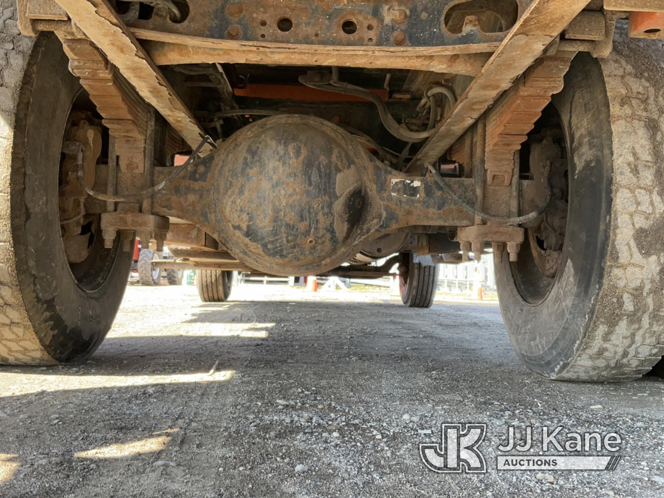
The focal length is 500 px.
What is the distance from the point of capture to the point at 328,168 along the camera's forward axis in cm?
205

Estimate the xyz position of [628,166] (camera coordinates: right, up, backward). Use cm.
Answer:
(109, 30, -182)

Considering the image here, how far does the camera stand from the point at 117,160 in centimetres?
230

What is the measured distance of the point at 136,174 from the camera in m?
2.29

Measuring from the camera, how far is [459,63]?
167cm

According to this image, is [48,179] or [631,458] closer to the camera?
[631,458]

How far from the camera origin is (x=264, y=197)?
202 cm

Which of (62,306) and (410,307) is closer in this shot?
(62,306)

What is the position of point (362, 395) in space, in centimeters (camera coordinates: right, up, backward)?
(13, -60, -202)

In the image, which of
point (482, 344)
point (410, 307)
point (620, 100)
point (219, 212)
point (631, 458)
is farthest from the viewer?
point (410, 307)

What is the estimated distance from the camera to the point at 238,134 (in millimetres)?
2180

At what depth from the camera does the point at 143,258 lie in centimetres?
1496

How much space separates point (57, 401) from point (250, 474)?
953 mm

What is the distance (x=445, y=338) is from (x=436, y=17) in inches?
107

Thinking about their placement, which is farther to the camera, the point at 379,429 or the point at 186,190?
the point at 186,190

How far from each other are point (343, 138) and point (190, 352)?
5.17 ft

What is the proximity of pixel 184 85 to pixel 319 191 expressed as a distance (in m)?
0.87

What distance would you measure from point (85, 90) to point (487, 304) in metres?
8.85

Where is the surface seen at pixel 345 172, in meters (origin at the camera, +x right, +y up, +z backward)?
(0.06, 0.32, -2.10)

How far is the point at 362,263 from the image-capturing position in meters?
4.77

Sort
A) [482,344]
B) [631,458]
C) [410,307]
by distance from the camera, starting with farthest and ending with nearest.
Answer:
1. [410,307]
2. [482,344]
3. [631,458]

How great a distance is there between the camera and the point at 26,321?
2.00 m

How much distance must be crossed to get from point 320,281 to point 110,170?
48.5 feet
